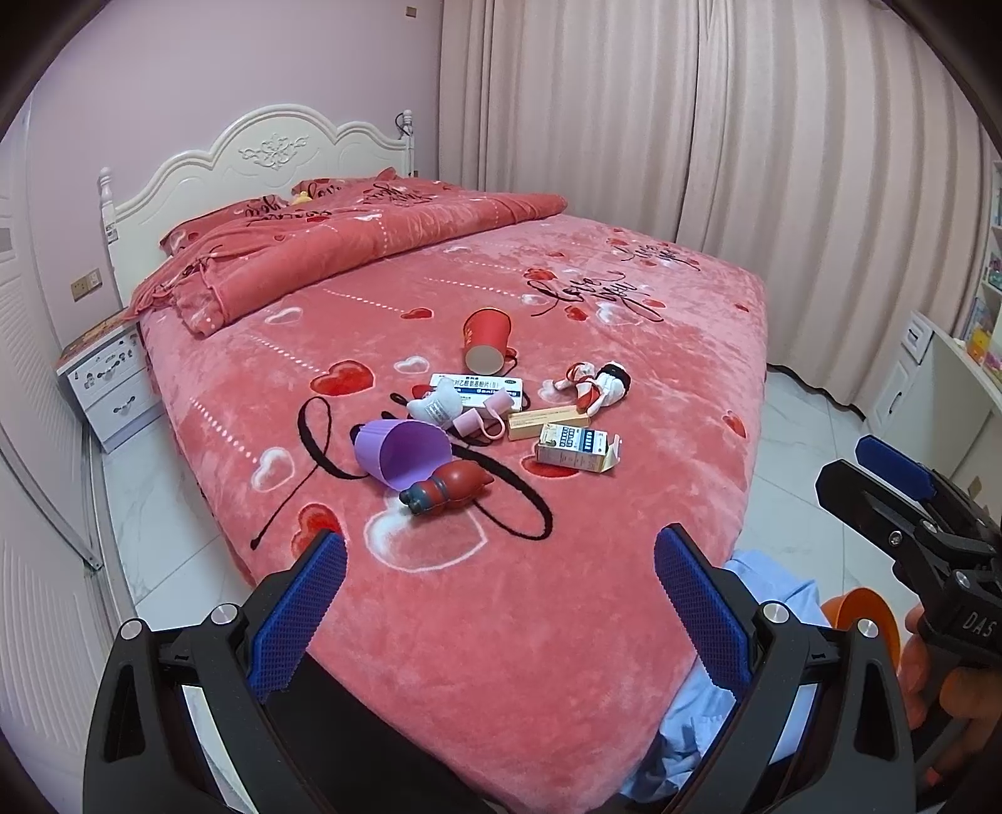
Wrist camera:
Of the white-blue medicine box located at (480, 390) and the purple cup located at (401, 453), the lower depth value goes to the purple cup.
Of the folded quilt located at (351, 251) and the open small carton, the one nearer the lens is the open small carton.
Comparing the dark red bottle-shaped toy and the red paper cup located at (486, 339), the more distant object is the red paper cup.
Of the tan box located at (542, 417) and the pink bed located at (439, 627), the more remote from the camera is the tan box.
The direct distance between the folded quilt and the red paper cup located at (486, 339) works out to 624 mm.
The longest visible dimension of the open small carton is 82 mm.
